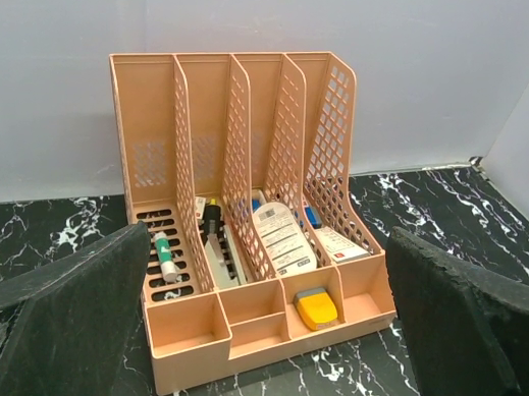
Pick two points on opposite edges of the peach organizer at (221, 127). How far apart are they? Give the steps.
True size ≈ 40.8 cm
Opposite edges: (224, 54), (277, 359)
Size in pixels = √((277 − 224)² + (359 − 54)²) = 310 px
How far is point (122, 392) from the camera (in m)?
0.448
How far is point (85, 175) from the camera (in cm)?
68.4
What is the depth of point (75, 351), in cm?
9.5
